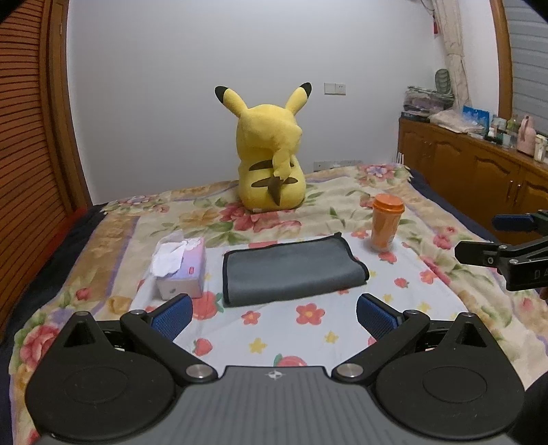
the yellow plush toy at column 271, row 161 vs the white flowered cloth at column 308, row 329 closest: The white flowered cloth.
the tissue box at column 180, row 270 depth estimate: 0.484 metres.
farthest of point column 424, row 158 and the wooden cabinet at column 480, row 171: Point column 424, row 158.
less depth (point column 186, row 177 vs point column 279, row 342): Point column 279, row 342.
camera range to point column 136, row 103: 1.402 metres.
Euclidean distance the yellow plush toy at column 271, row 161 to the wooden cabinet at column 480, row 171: 1.262 metres.
